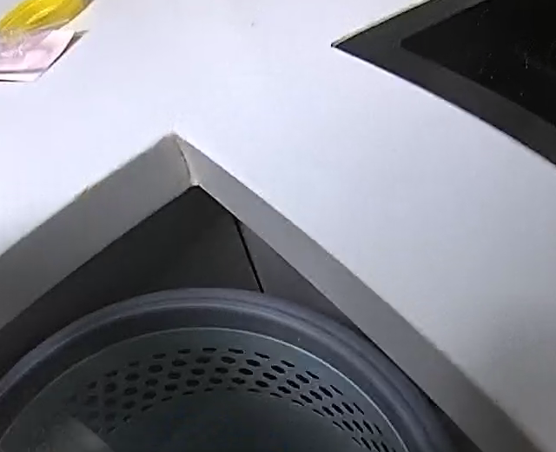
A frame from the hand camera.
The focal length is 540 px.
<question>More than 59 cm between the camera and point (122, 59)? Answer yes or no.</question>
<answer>no</answer>
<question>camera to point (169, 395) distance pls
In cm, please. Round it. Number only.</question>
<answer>31</answer>
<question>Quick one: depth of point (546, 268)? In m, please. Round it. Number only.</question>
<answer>0.16</answer>
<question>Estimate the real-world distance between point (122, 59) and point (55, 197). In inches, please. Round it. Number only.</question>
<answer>5</answer>
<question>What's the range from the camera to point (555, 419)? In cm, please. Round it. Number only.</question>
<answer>13</answer>
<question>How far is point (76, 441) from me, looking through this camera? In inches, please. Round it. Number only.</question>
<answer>11</answer>
